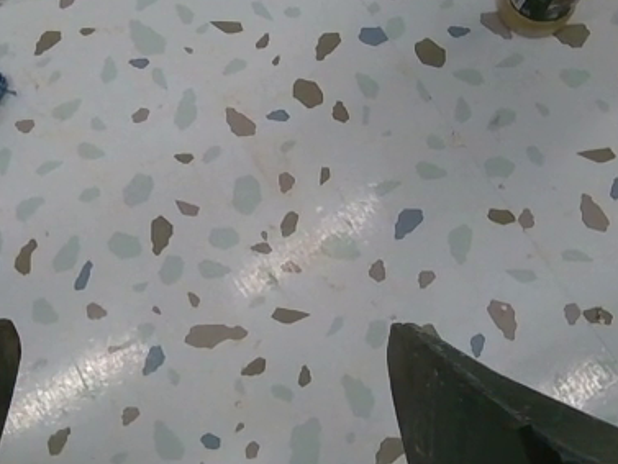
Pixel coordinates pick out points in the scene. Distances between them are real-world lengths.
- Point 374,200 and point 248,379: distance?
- 0.113 m
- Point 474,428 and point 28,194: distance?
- 0.297 m
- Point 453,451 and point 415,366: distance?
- 0.023 m
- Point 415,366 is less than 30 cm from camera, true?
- yes
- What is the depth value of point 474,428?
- 0.101 m
